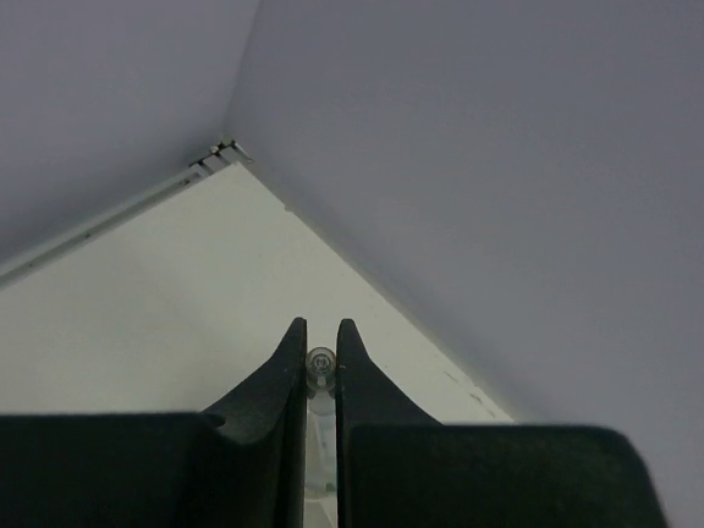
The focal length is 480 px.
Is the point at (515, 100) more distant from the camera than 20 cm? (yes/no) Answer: Yes
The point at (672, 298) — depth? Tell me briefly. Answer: 42.5 cm or so.
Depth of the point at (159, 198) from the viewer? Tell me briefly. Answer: Estimated at 55.0 cm.
